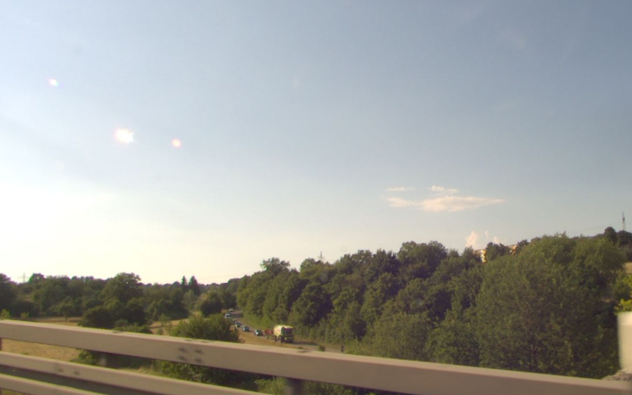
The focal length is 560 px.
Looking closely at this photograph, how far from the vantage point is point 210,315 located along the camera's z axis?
7094 cm

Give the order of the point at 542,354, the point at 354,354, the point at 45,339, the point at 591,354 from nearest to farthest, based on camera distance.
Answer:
the point at 45,339 → the point at 591,354 → the point at 542,354 → the point at 354,354

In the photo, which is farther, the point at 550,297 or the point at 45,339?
the point at 550,297

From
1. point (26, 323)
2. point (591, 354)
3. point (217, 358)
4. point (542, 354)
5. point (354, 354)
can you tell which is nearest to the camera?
point (26, 323)

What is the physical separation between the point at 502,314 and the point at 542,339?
10.4 ft

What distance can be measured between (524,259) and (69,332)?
32.4m

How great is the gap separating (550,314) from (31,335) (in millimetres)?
30347

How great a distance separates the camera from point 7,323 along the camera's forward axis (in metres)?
5.75

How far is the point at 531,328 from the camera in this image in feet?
93.5

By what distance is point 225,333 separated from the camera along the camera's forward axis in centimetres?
6615

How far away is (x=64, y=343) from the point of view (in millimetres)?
5104

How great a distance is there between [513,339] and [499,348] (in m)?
1.11

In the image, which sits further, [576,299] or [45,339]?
[576,299]

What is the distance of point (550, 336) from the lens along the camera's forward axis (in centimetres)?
3213

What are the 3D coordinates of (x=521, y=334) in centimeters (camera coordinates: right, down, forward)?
(1105, 711, 2856)

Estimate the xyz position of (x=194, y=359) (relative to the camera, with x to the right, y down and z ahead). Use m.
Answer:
(-13.60, 17.86, 65.22)

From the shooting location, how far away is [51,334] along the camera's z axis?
17.2ft

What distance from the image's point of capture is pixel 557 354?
2879 centimetres

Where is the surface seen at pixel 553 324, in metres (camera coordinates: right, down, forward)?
(12.46, 6.40, 27.57)

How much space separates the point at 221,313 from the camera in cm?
6910

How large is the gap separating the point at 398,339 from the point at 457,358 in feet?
45.3

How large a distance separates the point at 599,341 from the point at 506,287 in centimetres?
584

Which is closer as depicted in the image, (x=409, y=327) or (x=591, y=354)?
(x=591, y=354)
